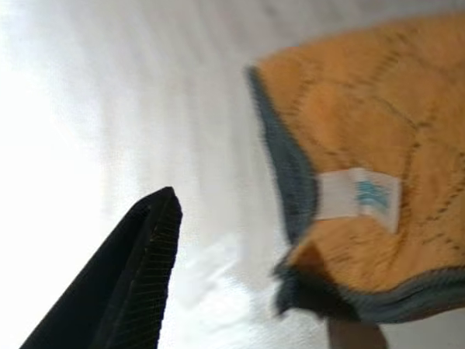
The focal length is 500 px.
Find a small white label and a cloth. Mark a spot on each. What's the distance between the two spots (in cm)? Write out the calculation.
Small white label: pixel (359, 193), depth ≈ 19.4 cm
Cloth: pixel (445, 101), depth ≈ 19.0 cm
Difference in the image plane ≈ 4.7 cm
Depth difference = 19.4 - 19.0 = 0.4 cm
Straight-line distance = √(difference in the image plane² + depth difference²) = √(4.7² + 0.4²) = 4.7 cm
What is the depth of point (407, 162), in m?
0.185
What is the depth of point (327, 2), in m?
0.247
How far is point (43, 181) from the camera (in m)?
0.255
